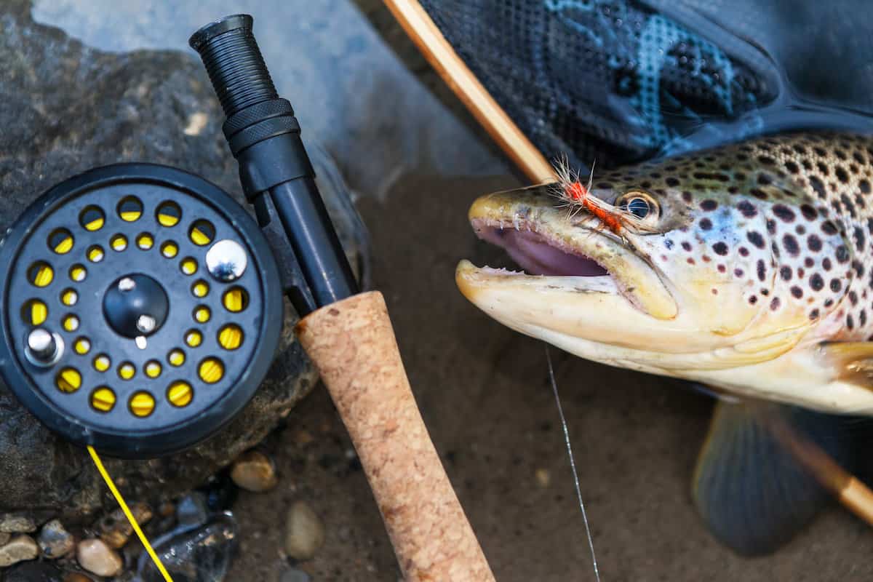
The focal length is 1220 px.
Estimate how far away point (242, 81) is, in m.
0.333
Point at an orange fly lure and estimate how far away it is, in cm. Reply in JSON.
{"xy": [590, 201], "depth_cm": 34.5}
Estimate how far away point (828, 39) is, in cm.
41.4
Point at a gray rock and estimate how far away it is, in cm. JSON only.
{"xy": [303, 532], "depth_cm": 41.5}
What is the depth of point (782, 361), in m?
0.377
